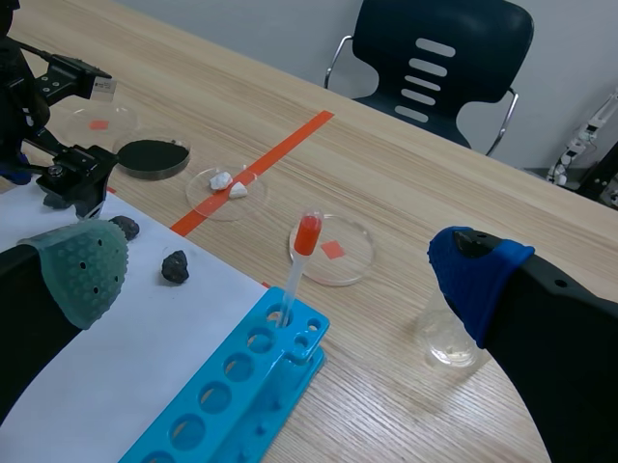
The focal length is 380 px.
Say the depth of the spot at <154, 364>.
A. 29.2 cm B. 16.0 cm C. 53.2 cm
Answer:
A.
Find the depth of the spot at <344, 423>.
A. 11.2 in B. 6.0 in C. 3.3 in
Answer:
A.
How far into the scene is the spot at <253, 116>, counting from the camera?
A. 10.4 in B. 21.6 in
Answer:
B.
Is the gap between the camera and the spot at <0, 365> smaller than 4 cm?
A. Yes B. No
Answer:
B.
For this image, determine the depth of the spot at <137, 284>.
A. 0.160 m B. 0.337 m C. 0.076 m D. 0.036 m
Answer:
B.
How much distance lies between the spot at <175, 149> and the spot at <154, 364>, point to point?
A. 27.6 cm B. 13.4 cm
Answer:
A.
